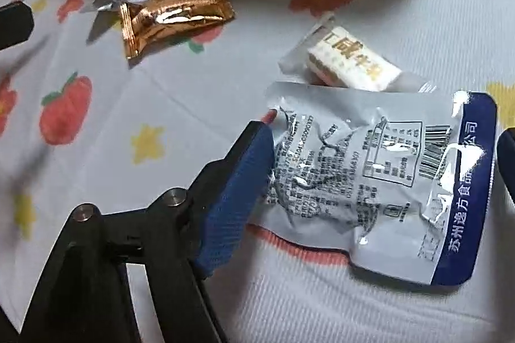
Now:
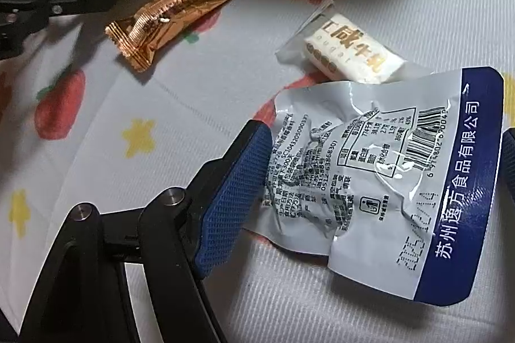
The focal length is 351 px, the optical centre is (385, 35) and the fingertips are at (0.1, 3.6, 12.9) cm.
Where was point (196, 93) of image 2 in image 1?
[203, 102]
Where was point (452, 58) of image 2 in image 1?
[446, 69]
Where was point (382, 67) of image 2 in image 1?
[381, 77]
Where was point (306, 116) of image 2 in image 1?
[311, 118]
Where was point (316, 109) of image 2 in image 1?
[319, 110]
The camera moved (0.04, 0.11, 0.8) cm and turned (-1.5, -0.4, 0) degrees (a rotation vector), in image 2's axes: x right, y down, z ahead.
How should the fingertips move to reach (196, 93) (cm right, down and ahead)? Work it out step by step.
Same point in image 1: (203, 102)
Lens distortion: significant, but it mostly cancels in the depth
Without the rotation = (203, 102) rotated by (1.5, 0.4, 0) degrees = (207, 92)
Parallax in x = 207 - 196 = 11 px
Pixels from centre = 207 - 385 = -178 px
Depth = (focal length * move right - pixels from centre * move ahead) / parallax = (351 * 0.04 - (-178) * 0.8) / 11 = (14.04 - (-142.4)) / 11 = 156.44 / 11 = 14.2 cm
Right of the camera: about -8.6 cm
Down from the camera: about 2.7 cm
Offset = (right, down, depth) - fingertips = (-8.6, 2.7, 14.2) - (0.1, 3.6, 12.9) = (-8.7, -0.9, 1.3) cm
Between the fingers? no
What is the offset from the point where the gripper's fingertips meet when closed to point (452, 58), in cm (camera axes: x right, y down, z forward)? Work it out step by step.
Same point in image 1: (446, 69)
Lens distortion: small
Without the rotation = (446, 69) rotated by (1.5, 0.4, 0) degrees = (448, 60)
Parallax in x = 448 - 452 = -4 px, too small to triangulate
Depth: about 14.4 cm
Right of the camera = (x - centre x) * depth / focal length = (452 - 385) * 14.4 / 351 = 2.7 cm
Down from the camera = (y - centre y) * depth / focal length = (58 - 35) * 14.4 / 351 = 0.9 cm
Offset = (right, down, depth) - fingertips = (2.7, 0.9, 14.4) - (0.1, 3.6, 12.9) = (2.6, -2.7, 1.5) cm
Between the fingers? no
